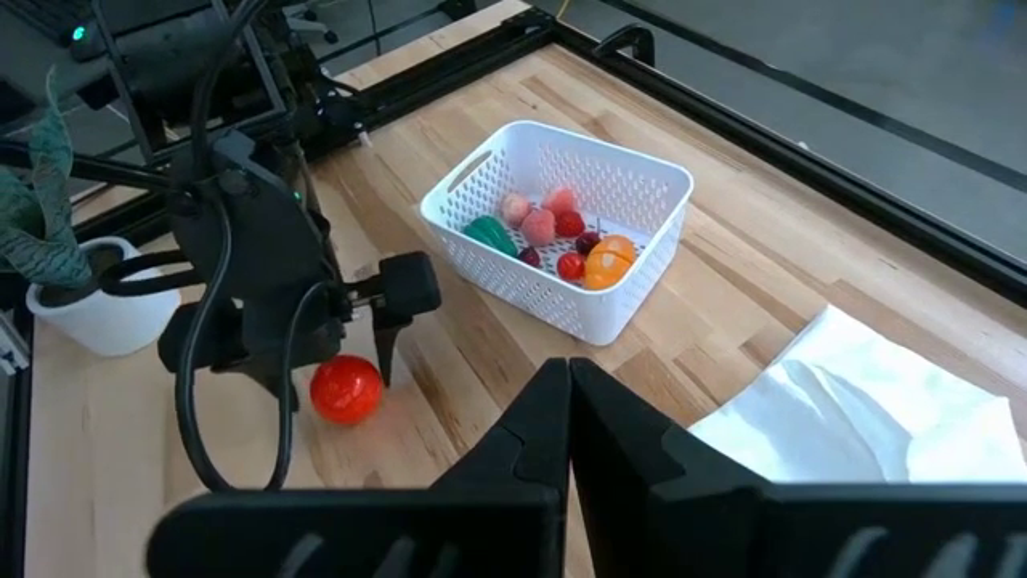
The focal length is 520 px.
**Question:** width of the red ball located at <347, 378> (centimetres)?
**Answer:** I'd say 5 cm.

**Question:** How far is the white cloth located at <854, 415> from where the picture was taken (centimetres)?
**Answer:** The white cloth located at <854, 415> sits about 33 cm away.

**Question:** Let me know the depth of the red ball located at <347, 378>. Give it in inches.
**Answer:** Depth: 15 in.

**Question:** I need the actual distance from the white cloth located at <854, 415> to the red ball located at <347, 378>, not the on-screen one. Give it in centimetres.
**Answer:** About 35 cm, straight-line.

